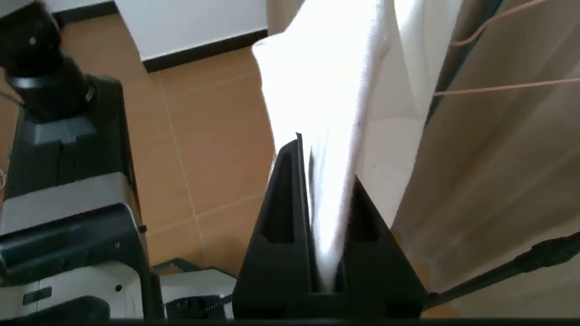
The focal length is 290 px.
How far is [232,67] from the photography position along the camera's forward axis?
1.804 m

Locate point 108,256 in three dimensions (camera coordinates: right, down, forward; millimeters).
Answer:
(-221, 115, 355)

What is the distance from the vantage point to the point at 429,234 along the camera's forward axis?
1187mm

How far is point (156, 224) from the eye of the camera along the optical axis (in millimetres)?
1272

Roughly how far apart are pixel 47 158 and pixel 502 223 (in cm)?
102.4

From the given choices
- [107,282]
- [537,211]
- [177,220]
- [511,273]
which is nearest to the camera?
[107,282]

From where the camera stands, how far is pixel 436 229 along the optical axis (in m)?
1.118

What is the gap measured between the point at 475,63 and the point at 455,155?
0.277 m

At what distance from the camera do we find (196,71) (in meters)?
1.797

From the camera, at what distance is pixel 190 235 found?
4.068 ft

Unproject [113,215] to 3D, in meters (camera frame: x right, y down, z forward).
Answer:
(-0.224, 0.067, 0.372)

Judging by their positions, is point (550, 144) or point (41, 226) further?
point (550, 144)

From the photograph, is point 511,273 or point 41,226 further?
point 511,273

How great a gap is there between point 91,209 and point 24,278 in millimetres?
97

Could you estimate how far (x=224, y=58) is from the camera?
185.1 cm

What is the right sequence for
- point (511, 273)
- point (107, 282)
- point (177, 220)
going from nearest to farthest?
point (107, 282)
point (511, 273)
point (177, 220)

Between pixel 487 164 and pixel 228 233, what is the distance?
961mm

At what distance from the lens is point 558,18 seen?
18.24 inches

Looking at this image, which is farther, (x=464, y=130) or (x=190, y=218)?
(x=190, y=218)

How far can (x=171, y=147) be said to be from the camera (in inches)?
58.91

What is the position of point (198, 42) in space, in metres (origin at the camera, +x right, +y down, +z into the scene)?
(-0.546, -0.738, 1.762)

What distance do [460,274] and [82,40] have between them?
8.496ft

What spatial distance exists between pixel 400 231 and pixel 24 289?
1.219m
